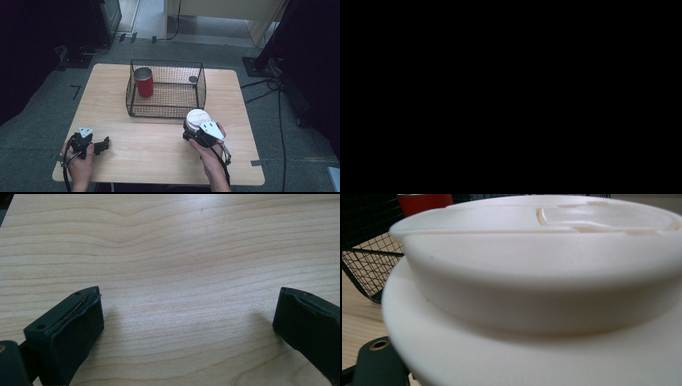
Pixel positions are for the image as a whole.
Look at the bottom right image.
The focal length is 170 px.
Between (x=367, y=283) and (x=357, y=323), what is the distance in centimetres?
6.6

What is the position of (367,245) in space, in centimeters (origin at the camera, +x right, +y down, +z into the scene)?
(-39.8, -12.2, 47.7)

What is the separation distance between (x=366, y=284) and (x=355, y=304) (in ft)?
0.14

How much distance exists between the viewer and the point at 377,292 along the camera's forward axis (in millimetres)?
296

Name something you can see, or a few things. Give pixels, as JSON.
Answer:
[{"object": "lid", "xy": [535, 274]}]

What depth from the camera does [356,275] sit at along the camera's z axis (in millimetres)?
262

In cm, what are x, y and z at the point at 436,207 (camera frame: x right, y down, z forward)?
(-11.7, -13.0, 27.2)

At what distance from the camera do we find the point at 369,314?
0.874ft

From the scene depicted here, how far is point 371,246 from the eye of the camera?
0.47 meters

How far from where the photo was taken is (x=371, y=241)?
0.50 m

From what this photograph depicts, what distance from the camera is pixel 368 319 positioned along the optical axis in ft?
0.85

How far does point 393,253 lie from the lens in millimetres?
201

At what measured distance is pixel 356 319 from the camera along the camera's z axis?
0.858ft
